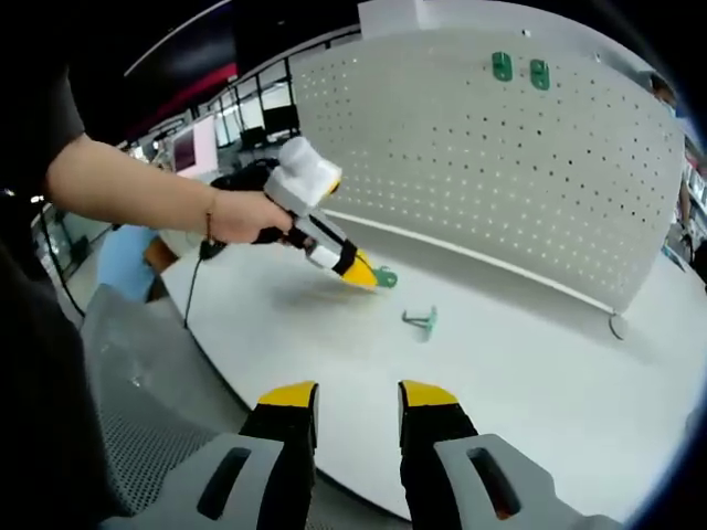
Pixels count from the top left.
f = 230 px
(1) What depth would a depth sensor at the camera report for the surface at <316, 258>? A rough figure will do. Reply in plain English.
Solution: That's 260 millimeters.
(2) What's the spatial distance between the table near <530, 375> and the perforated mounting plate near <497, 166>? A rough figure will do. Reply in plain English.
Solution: Around 279 millimeters.
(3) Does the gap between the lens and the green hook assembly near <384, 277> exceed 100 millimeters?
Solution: Yes.
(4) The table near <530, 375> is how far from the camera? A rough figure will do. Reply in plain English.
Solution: Close to 200 millimeters.
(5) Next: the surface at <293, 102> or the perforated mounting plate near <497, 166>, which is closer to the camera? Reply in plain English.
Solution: Should be the perforated mounting plate near <497, 166>.
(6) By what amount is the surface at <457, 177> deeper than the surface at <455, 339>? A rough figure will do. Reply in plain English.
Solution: Looks like 53 millimeters.
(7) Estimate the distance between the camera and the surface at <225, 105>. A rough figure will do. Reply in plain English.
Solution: Estimated at 4035 millimeters.
